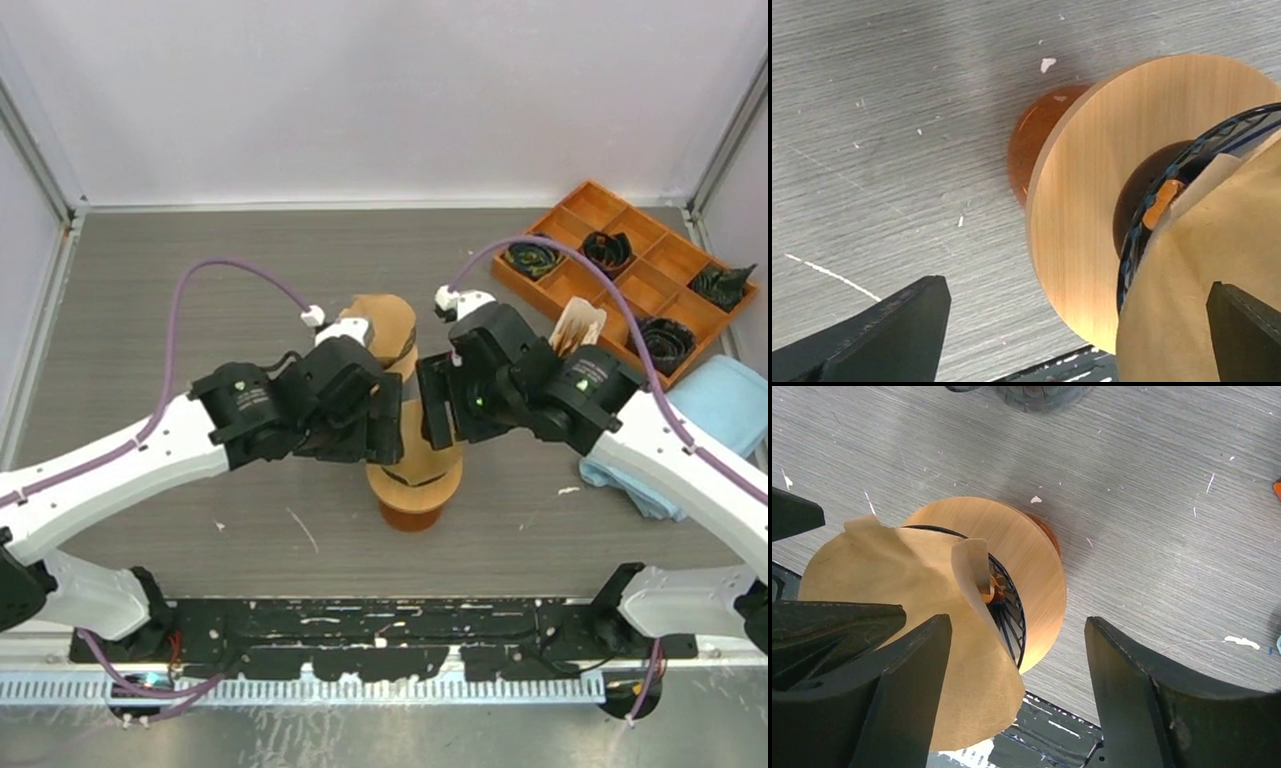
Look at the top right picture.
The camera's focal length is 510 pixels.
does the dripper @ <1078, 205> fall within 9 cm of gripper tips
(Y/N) Y
